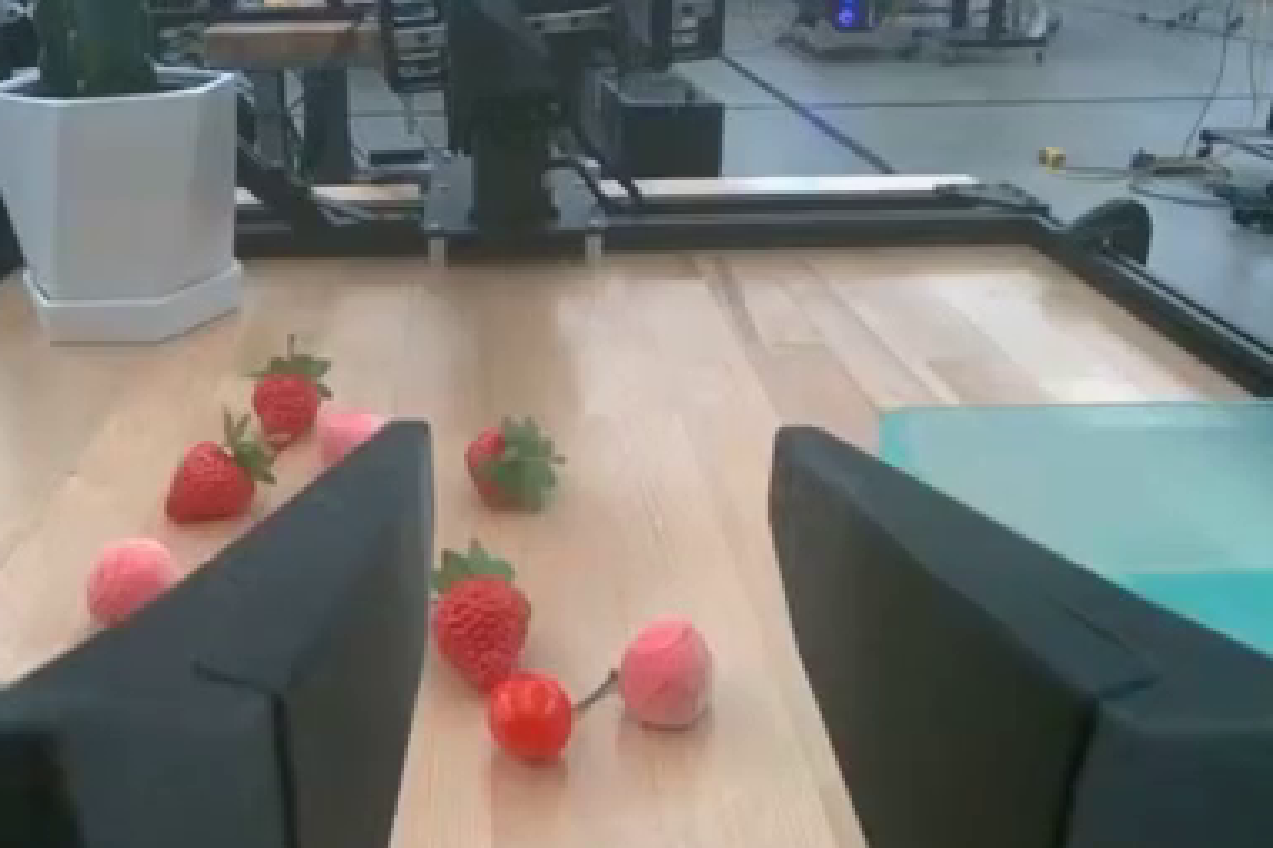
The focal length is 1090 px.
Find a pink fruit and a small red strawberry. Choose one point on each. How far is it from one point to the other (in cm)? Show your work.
Pink fruit: at (663, 669), depth ≈ 33.2 cm
Small red strawberry: at (212, 485), depth ≈ 44.5 cm
Gap in the image plane ≈ 17.3 cm
Depth gap = 44.5 - 33.2 = 11.3 cm
Total distance = sqrt(gap in the image plane^2 + depth gap^2) = sqrt(17.3^2 + 11.3^2) = 20.7 cm
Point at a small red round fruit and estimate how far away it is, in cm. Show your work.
Pixel: (529, 702)
Edge pixels: (489, 716), (573, 716)
Size in the image = 573 - 489 = 84 px
Actual size ≈ 2.5 cm
Distance = focal length * actual size / size in the image = 1090 * 2.5 / 84 = 32.4 cm
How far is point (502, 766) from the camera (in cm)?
32.2
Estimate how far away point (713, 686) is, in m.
0.35
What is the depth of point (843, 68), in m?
4.76
